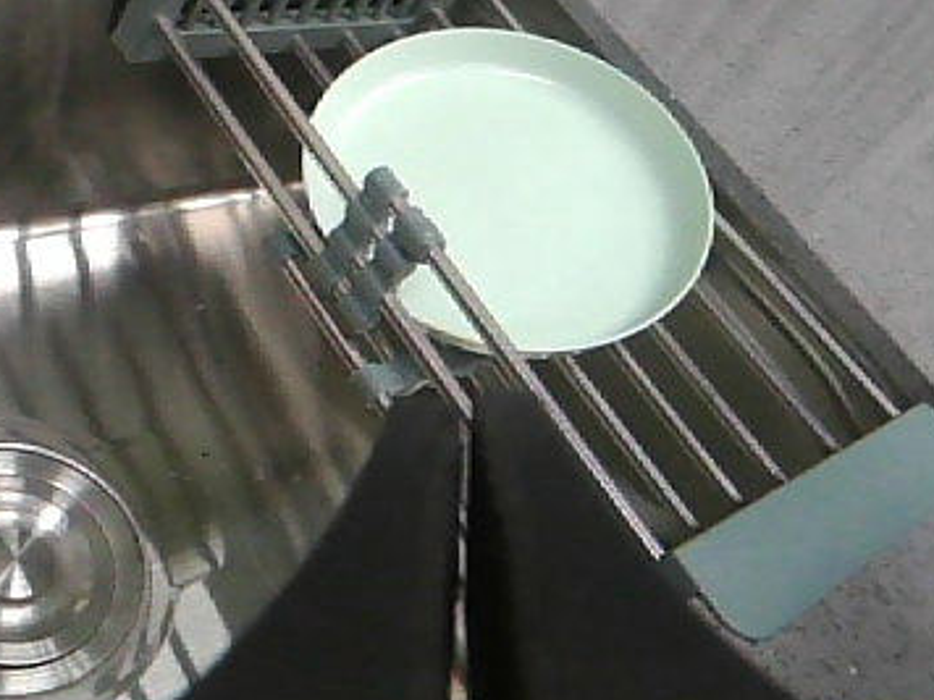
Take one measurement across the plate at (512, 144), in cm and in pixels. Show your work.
Actual span ~ 17.2 cm
Edges: (410, 38), (667, 307)
Apparent span = sqrt((667 - 410)**2 + (307 - 38)**2) = 372 px
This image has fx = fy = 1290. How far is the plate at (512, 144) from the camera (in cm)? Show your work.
Distance = focal length * actual span / apparent span = 1290 * 17.2 / 372 = 59.6 cm
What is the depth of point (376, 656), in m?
0.075
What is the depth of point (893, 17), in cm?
87.7
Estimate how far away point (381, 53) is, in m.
0.590
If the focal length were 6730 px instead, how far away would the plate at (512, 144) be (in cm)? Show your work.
Distance = focal length * actual span / apparent span = 6730 * 17.2 / 372 = 311.2 cm
